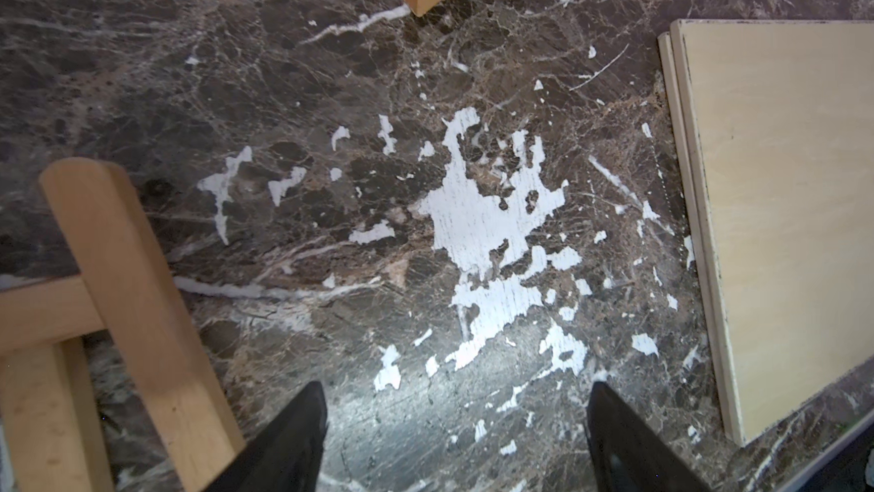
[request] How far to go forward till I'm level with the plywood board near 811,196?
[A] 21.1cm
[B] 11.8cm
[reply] A
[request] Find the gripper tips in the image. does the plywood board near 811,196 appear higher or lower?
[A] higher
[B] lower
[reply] A
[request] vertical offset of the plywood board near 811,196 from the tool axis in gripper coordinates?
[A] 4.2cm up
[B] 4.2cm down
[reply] B
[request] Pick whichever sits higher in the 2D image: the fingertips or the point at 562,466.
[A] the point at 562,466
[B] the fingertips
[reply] B
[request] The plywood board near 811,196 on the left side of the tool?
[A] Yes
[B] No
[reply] B
